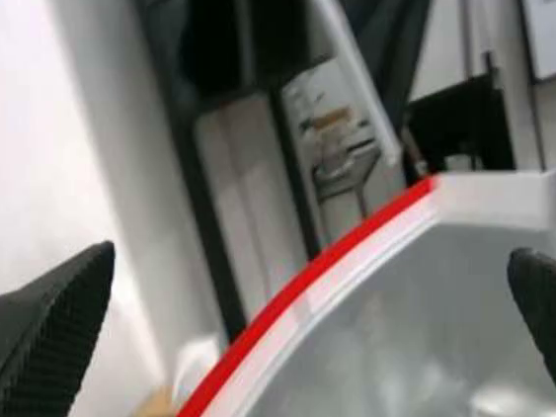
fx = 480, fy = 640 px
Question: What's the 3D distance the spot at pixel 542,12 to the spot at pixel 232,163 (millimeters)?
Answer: 1677

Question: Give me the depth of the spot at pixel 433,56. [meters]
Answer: 2.511

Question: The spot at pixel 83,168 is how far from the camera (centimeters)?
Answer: 81.9

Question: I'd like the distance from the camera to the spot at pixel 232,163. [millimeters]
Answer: 1189

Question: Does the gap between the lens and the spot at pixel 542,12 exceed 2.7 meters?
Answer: no

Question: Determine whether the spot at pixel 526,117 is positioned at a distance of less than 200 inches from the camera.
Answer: yes

